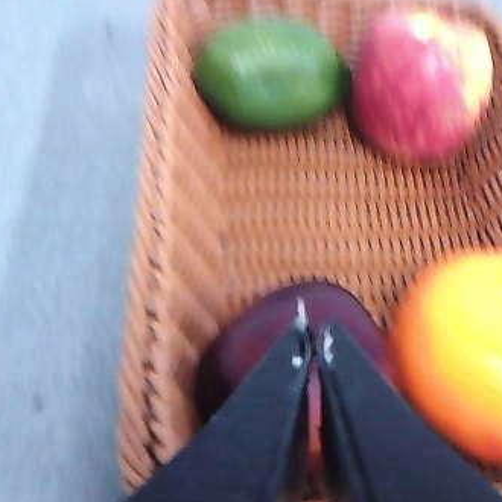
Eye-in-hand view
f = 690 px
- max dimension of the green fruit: 82 mm
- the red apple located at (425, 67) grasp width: 69 mm
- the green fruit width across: 56 mm
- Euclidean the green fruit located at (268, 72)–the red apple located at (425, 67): 77 mm
